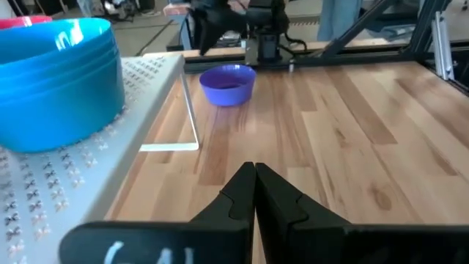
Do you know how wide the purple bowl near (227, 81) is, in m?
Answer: approx. 0.111 m
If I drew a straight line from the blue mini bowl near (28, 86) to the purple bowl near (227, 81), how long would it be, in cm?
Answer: approx. 42.9 cm
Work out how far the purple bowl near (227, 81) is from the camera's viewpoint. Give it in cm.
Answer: approx. 54.3 cm
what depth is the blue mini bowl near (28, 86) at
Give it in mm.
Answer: approx. 137 mm
